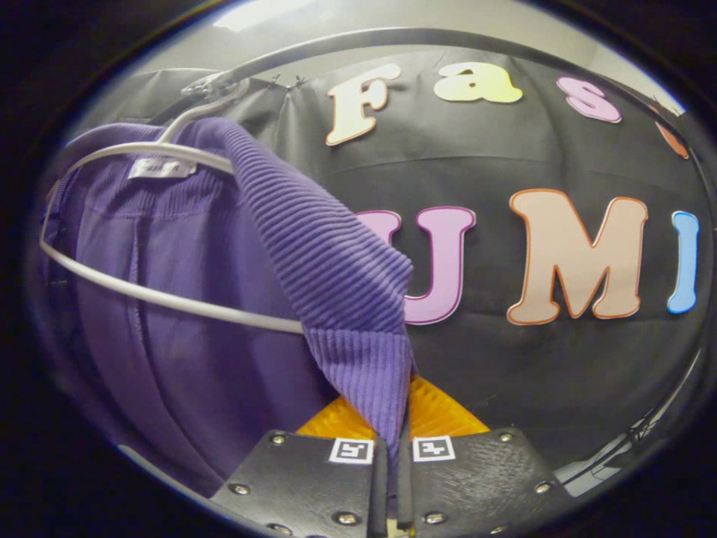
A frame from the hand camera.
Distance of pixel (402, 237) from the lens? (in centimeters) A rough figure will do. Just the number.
51

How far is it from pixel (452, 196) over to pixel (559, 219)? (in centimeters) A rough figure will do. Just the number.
23

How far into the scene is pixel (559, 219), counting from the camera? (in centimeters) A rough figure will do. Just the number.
31

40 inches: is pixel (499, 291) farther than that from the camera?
No

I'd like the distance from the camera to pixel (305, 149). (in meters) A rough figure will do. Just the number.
0.67

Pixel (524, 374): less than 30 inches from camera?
Yes

